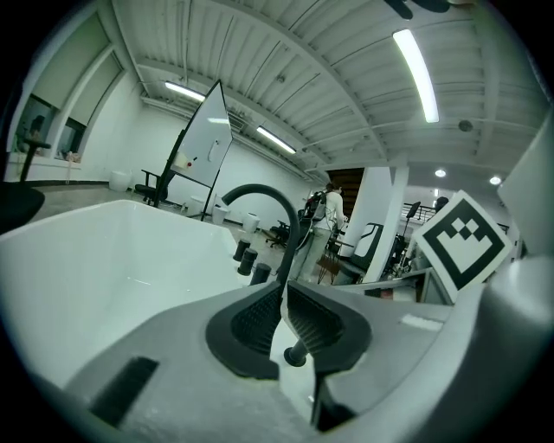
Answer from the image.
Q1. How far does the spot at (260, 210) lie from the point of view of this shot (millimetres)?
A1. Approx. 4451 millimetres

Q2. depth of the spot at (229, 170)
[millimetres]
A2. Approx. 3728 millimetres

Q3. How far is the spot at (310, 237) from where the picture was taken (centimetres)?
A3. Approx. 171 centimetres

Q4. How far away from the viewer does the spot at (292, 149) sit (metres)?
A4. Approx. 3.19 metres

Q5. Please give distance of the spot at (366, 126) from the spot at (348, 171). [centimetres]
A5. Approx. 195 centimetres

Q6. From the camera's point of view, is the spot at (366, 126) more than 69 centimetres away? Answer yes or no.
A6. Yes

